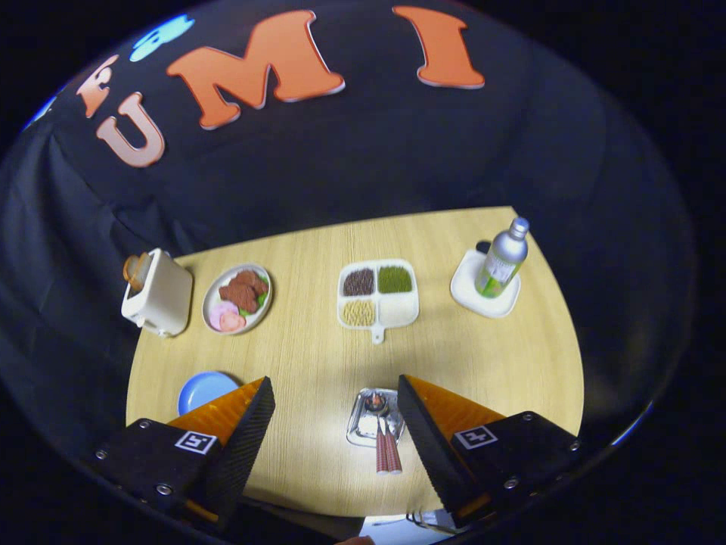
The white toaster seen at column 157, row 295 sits 17.8 in from the camera.
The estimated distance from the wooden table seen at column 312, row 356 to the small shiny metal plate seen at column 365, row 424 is 7.2 in.
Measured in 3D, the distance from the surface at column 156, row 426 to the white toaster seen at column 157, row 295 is 22.8 in.
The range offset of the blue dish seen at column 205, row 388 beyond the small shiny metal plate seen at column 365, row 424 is 3.3 in.
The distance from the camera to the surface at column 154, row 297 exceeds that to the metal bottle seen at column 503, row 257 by 4.1 in.
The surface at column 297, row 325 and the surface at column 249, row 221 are 16.9 in apart.
